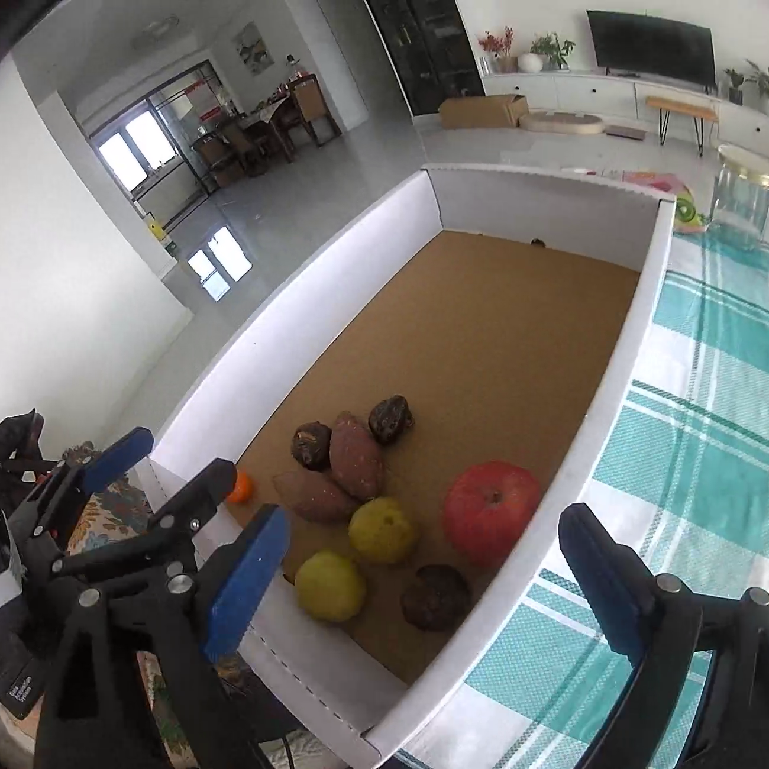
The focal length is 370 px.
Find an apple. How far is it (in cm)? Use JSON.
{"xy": [490, 503], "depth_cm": 20.6}
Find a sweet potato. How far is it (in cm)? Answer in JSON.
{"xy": [355, 458], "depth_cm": 27.3}
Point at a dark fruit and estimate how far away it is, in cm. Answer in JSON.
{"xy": [434, 601], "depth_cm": 21.0}
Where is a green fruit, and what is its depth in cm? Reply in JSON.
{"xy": [329, 583], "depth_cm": 21.9}
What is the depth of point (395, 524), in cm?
23.3
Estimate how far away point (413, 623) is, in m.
0.21
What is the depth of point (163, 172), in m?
3.23
